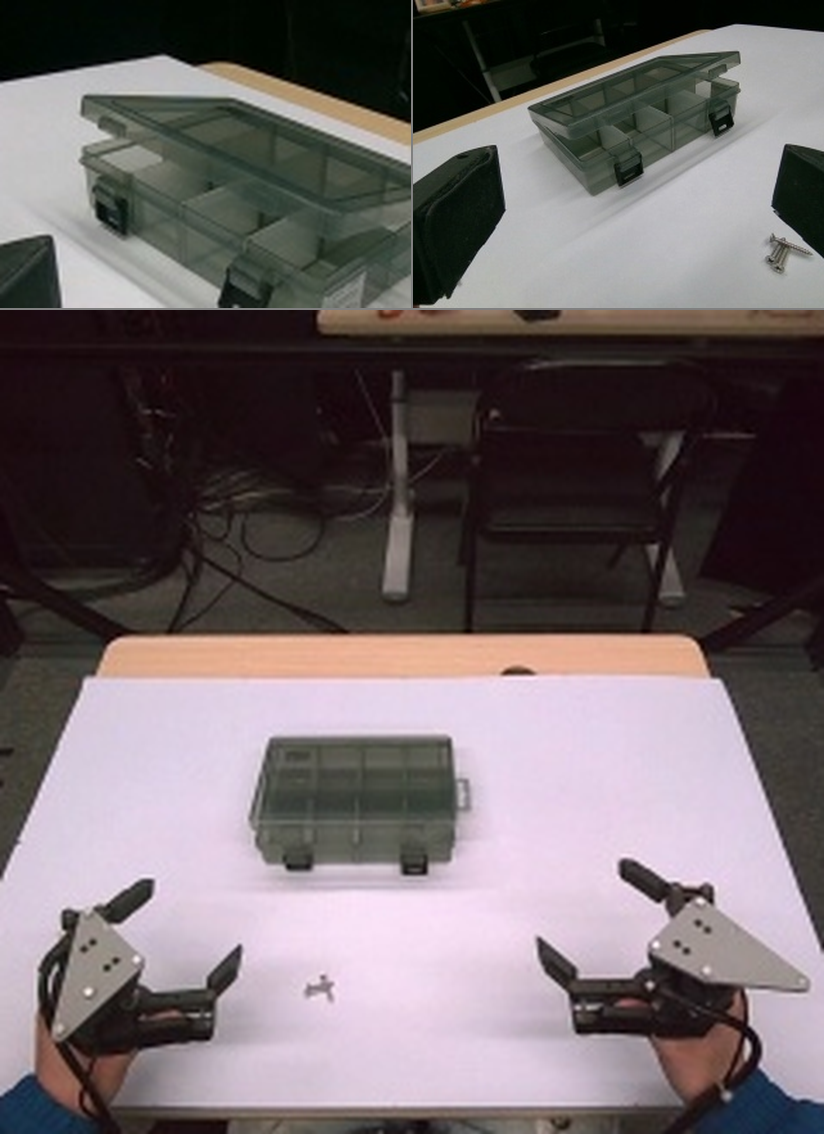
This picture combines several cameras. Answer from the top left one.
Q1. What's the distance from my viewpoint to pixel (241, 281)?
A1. Roughly 29.4 centimetres

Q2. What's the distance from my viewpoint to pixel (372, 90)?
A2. Roughly 177.3 centimetres

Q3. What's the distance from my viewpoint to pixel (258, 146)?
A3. Roughly 43.6 centimetres

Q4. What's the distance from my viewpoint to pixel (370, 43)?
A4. Roughly 176.9 centimetres

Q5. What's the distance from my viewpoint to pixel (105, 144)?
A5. Roughly 41.2 centimetres

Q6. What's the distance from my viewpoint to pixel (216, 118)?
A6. Roughly 43.4 centimetres

